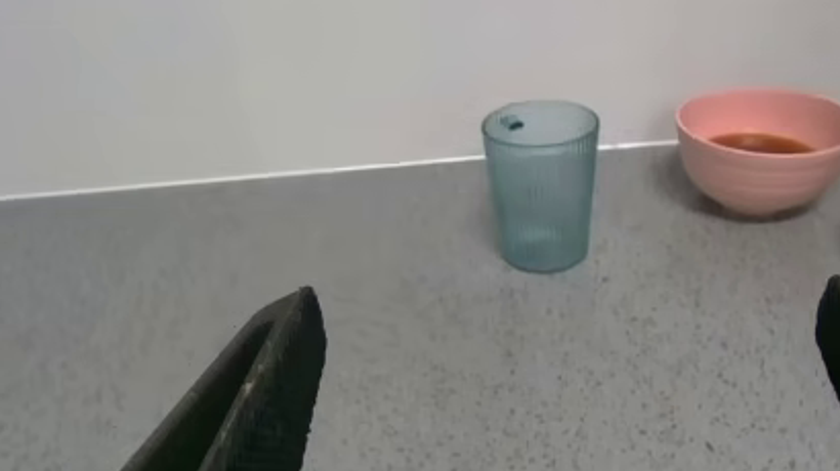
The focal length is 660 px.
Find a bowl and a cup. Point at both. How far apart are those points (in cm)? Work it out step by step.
Bowl: pixel (769, 166), depth ~ 49.7 cm
Cup: pixel (541, 185), depth ~ 46.1 cm
Gap in the image plane ~ 17.4 cm
Depth gap = 49.7 - 46.1 = 3.6 cm
Straight-line distance = sqrt(gap in the image plane**2 + depth gap**2) = sqrt(17.4**2 + 3.6**2) = 17.8 cm
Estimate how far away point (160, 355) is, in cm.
46.5
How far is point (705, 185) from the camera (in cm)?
54.7
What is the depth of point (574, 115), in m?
0.501
